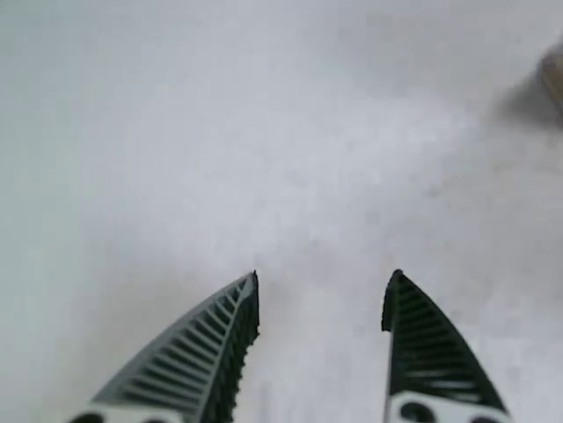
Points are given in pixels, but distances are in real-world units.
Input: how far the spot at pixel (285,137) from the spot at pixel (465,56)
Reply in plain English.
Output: The spot at pixel (285,137) and the spot at pixel (465,56) sit about 103 mm from each other.
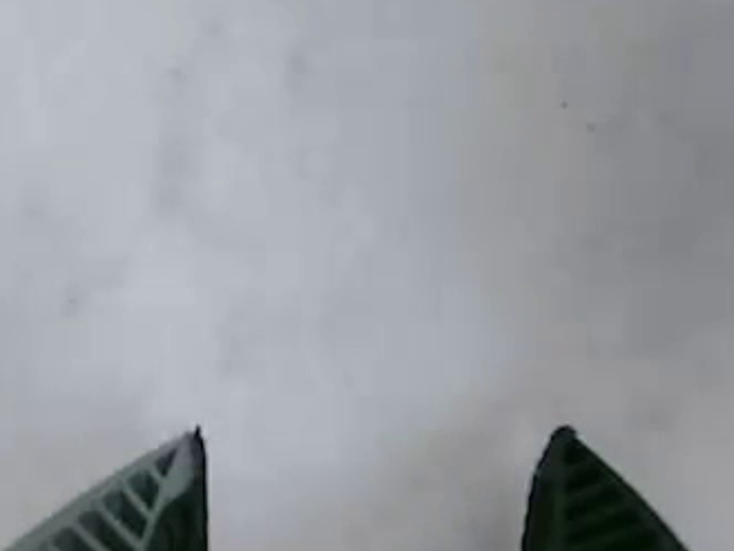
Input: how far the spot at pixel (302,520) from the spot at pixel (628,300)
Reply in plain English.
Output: The spot at pixel (302,520) and the spot at pixel (628,300) sit about 56 mm from each other.
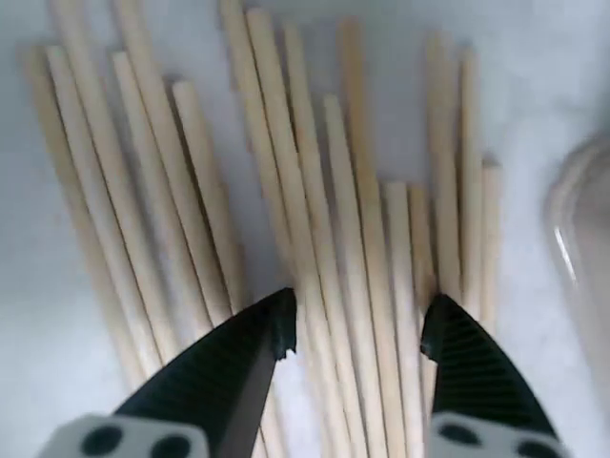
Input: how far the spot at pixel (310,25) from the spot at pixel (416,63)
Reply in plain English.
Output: The spot at pixel (310,25) and the spot at pixel (416,63) sit about 31 mm from each other.
